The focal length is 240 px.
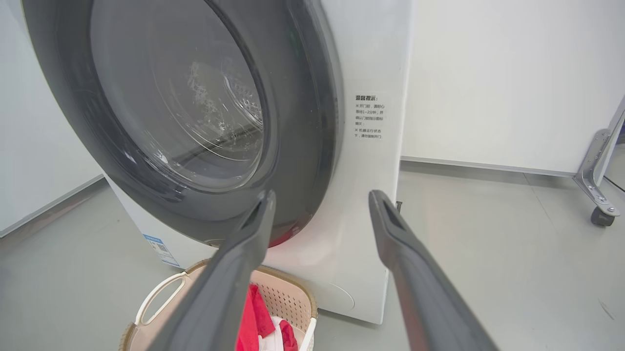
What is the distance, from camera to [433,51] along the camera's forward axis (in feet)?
2.18

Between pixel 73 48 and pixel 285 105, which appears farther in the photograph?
pixel 73 48

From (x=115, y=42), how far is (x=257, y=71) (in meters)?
0.25

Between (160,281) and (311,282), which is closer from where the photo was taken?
(311,282)

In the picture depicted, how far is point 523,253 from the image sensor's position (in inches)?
22.42

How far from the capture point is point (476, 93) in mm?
686

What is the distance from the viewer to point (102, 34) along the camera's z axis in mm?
310

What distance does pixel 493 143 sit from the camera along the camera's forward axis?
746 mm

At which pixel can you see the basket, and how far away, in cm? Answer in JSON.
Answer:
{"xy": [293, 280], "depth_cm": 41.4}

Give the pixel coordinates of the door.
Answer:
[195, 107]

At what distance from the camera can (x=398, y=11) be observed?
18.1 cm

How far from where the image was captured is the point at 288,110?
22.5cm

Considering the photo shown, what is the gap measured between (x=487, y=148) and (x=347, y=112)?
0.75m

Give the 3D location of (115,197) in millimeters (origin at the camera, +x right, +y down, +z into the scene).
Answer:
(-784, 93, 964)

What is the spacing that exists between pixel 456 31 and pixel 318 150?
0.65m

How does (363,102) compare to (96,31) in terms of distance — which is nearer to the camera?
(363,102)

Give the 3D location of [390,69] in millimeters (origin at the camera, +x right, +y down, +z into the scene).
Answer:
(70, -90, 205)

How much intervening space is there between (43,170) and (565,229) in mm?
1595

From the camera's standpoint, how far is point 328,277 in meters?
0.40
